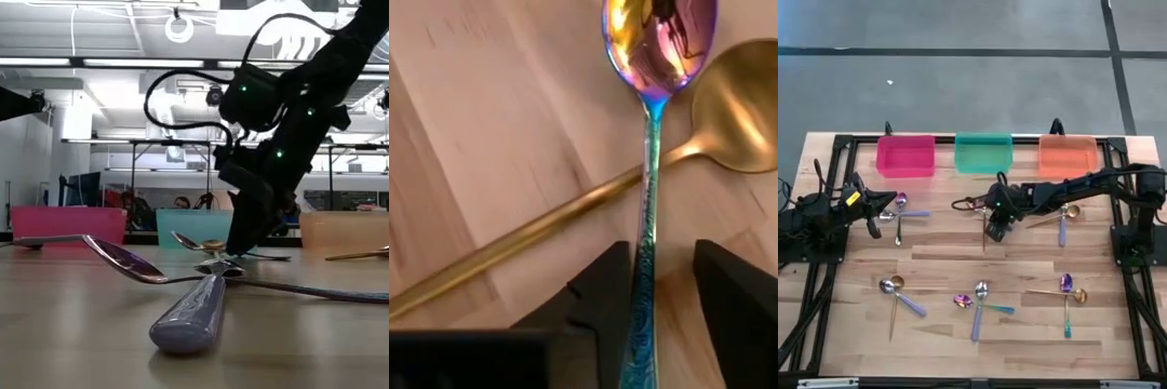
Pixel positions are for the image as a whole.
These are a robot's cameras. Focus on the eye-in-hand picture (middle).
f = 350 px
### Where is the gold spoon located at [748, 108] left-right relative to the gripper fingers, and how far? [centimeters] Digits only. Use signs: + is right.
2.2

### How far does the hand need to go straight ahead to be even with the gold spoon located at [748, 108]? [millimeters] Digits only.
7

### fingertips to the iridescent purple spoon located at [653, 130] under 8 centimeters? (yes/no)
yes

